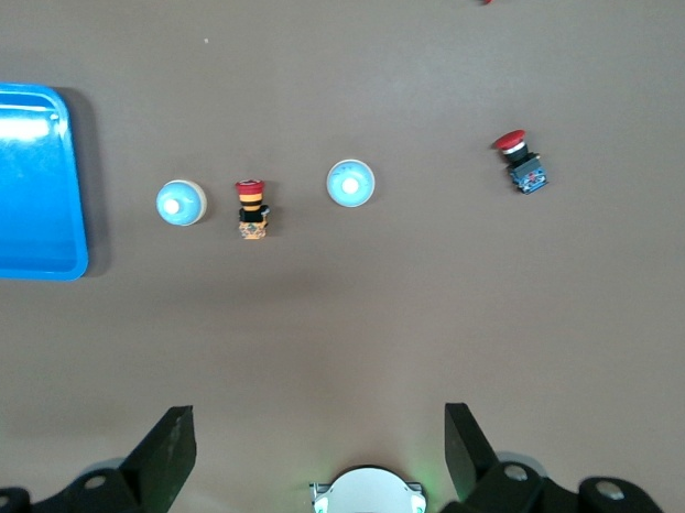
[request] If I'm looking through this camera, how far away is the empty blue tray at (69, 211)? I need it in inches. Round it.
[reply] Along the camera's viewing axis, the empty blue tray at (69, 211) is 24 in out.
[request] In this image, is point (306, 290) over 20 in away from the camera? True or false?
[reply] true
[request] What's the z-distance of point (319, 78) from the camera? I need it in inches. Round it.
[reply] Point (319, 78) appears at a camera distance of 22 in.
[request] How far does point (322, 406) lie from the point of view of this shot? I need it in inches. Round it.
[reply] The distance between the lens and point (322, 406) is 27 in.
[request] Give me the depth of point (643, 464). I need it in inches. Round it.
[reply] Looking through the camera, point (643, 464) is about 27 in away.
